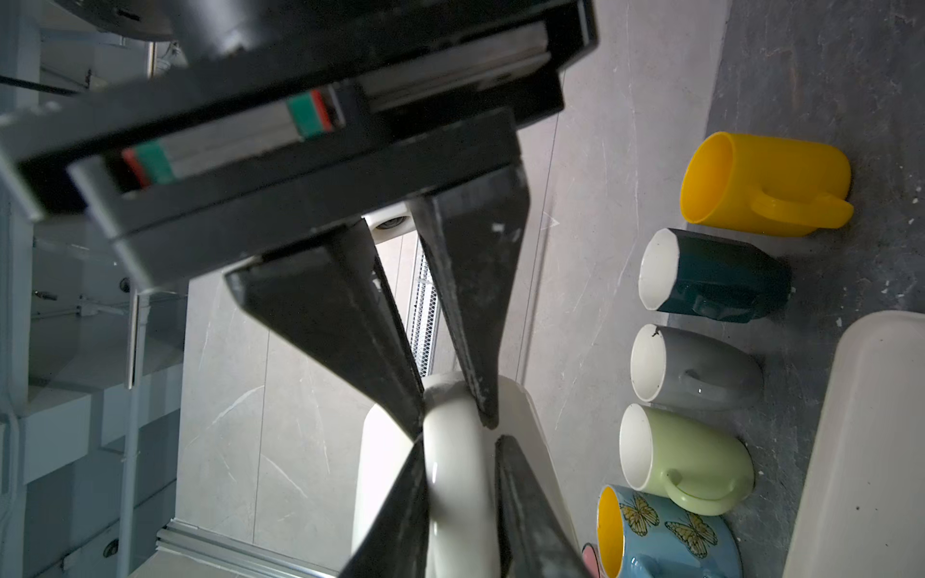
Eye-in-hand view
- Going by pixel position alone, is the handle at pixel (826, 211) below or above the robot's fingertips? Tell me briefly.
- In the camera image, the handle at pixel (826, 211) is above the robot's fingertips.
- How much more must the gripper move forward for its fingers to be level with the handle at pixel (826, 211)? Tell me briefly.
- Approximately 0.175 m.
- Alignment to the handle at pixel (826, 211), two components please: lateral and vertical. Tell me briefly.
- Roughly 0.281 m right and 0.017 m up.
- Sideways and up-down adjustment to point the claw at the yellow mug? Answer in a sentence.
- You'd go 0.259 m right and 0.028 m up.
